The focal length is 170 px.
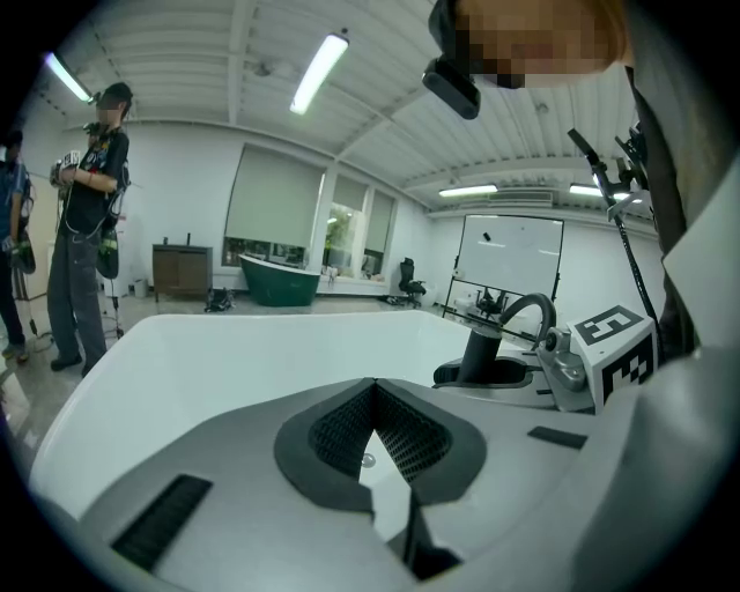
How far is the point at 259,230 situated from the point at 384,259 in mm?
2763

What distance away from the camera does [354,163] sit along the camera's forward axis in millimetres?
2838

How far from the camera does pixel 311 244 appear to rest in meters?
3.141

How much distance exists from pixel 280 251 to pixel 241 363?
288.8 cm

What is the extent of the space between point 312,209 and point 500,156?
3314mm

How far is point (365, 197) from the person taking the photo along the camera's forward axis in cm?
350.5

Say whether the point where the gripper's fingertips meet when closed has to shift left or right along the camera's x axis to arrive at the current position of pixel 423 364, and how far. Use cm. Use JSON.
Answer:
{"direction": "right", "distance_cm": 29.7}

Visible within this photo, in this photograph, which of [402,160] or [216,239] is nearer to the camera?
[216,239]

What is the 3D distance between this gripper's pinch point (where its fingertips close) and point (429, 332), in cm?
106.3

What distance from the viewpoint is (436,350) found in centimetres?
100.5

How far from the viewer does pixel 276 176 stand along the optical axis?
2.448 meters

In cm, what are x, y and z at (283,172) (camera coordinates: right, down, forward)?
(-155.1, -208.5, 249.3)

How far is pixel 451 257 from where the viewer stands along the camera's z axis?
4.249 meters

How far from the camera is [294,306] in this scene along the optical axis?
2.510 metres

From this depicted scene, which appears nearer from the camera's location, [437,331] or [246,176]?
[437,331]

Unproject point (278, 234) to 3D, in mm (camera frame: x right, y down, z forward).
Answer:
(-1681, -1035, 2785)

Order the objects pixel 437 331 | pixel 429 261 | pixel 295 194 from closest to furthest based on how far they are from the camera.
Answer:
pixel 437 331
pixel 295 194
pixel 429 261

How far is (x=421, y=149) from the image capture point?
229.2cm

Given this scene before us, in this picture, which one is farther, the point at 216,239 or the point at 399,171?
the point at 399,171

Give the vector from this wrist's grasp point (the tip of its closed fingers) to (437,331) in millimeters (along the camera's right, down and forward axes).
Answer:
(405, 196, 955)

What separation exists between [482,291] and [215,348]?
418.1 cm

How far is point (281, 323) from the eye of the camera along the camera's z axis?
62.9cm

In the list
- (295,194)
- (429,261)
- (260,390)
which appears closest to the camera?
(260,390)

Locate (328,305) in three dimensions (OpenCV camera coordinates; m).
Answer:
(-0.753, 0.229, 2.920)

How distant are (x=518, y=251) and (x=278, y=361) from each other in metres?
2.327

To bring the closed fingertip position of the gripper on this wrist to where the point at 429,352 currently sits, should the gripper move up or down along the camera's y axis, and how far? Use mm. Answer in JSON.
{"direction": "down", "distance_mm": 316}

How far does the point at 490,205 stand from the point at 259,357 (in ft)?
14.271
